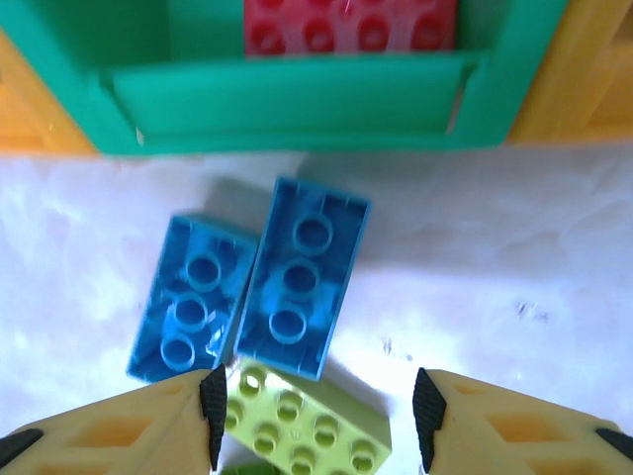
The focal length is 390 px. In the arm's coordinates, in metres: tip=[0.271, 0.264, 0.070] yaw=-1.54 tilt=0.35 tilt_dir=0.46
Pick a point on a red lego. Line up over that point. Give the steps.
Red lego: at (280, 27)
Where the gripper would land: (335, 330)
Gap right in the picture ≈ -0.016 m
Gap up in the picture ≈ 0.096 m
Picture right, in the arm's axes = (cos(yaw), sin(yaw)) = (cos(-1.54), sin(-1.54)) = (0.031, -1.000)
Picture up, in the arm's axes = (-sin(yaw), cos(yaw)) = (1.000, 0.031)
Move = gap right · picture right + gap up · picture up = -0.016 · (0.031, -1.000) + 0.096 · (1.000, 0.031) = (0.096, 0.019) m
Target = tip + move = (0.271, 0.264) + (0.096, 0.019) = (0.367, 0.283) m
Length of the move = √(0.096² + 0.019²) = 0.098 m
Lined up before the move (within 0.02 m)? 0.098 ≥ 0.02, so no
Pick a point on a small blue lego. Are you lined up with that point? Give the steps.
Small blue lego: at (311, 239)
Where the gripper would land: (335, 330)
Gap right in the picture ≈ -0.008 m
Gap up in the picture ≈ 0.030 m
Picture right, in the arm's axes = (cos(yaw), sin(yaw)) = (cos(-1.54), sin(-1.54)) = (0.031, -1.000)
Picture up, in the arm's axes = (-sin(yaw), cos(yaw)) = (1.000, 0.031)
Move = gap right · picture right + gap up · picture up = -0.008 · (0.031, -1.000) + 0.030 · (1.000, 0.031) = (0.030, 0.009) m
Target = tip + move = (0.271, 0.264) + (0.030, 0.009) = (0.301, 0.273) m
Length of the move = √(0.030² + 0.009²) = 0.031 m
Lined up (within 0.02 m)? 0.031 ≥ 0.02, so no
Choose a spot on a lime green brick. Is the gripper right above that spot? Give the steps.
Lime green brick: at (309, 427)
Where the gripper would land: (335, 330)
Gap right in the picture ≈ -0.010 m
Gap up in the picture ≈ -0.039 m
Picture right, in the arm's axes = (cos(yaw), sin(yaw)) = (cos(-1.54), sin(-1.54)) = (0.031, -1.000)
Picture up, in the arm's axes = (-sin(yaw), cos(yaw)) = (1.000, 0.031)
Move = gap right · picture right + gap up · picture up = -0.010 · (0.031, -1.000) + (-0.039) · (1.000, 0.031) = (-0.039, 0.009) m
Target = tip + move = (0.271, 0.264) + (-0.039, 0.009) = (0.232, 0.273) m
Length of the move = √((-0.039)² + 0.009²) = 0.040 m
Lined up (within 0.02 m)? 0.040 ≥ 0.02, so no
